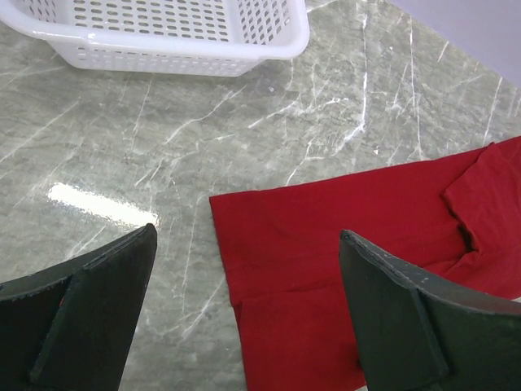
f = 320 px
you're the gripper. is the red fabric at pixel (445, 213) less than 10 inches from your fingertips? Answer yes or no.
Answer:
no
